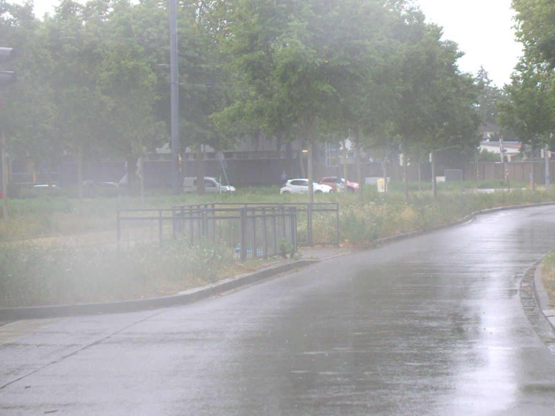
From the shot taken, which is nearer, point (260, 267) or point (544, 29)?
point (260, 267)

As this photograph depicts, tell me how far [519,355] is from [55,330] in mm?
6512

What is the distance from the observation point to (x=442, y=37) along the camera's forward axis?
4890cm

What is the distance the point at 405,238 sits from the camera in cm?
3635

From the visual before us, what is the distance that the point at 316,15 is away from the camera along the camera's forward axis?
120 ft

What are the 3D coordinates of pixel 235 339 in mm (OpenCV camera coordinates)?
(-390, 1221, 14903)

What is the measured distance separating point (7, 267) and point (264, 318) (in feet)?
9.61

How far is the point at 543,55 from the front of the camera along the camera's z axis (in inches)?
2428

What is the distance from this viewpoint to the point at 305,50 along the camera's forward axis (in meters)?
35.1

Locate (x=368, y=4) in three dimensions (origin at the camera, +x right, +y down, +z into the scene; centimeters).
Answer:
(209, -464, 3656)

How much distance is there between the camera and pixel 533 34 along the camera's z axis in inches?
2411

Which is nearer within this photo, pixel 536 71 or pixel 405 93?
pixel 405 93

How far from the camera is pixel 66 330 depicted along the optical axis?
1819cm

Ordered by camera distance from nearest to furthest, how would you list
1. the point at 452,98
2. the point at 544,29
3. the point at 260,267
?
the point at 260,267 → the point at 452,98 → the point at 544,29

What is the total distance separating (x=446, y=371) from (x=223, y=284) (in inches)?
355

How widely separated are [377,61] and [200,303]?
1796 centimetres

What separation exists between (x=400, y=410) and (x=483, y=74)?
46746 mm

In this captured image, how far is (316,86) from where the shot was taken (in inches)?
1417

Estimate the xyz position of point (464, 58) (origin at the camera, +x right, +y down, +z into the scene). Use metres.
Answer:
(5.91, -4.68, 50.05)

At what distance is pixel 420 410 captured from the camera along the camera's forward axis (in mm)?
10725

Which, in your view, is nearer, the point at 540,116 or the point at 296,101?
the point at 296,101

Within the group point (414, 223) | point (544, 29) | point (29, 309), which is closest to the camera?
point (29, 309)

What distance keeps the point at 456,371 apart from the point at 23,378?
22.6 feet
